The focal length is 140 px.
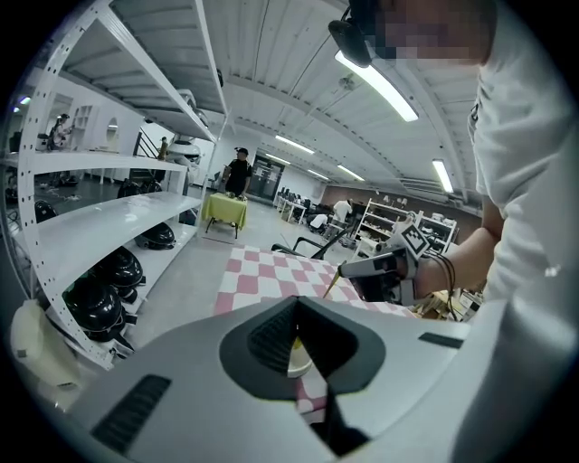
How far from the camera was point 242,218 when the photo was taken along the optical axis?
2250 millimetres

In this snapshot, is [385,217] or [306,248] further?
[385,217]

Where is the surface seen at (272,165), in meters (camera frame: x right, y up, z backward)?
(-0.739, 2.457, -4.832)

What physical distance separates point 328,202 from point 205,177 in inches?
182.59

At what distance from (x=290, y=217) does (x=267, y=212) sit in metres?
0.958

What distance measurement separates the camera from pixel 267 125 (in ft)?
11.570

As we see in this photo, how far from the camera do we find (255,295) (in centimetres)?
36.1

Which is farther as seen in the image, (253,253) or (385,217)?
(385,217)

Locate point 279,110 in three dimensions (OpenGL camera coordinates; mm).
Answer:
(-315, 2844, -2605)

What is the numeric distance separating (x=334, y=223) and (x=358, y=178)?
2081mm

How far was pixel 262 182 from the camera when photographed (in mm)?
4941

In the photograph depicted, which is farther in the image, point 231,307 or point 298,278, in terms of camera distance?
point 298,278

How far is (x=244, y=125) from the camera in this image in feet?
11.421

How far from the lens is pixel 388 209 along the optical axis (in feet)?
13.553

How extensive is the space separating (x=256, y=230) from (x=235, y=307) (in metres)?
3.059

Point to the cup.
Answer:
(299, 359)

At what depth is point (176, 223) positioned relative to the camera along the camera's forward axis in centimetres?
171.7

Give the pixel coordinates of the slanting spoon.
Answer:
(333,282)

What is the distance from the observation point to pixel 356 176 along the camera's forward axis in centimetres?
441.2
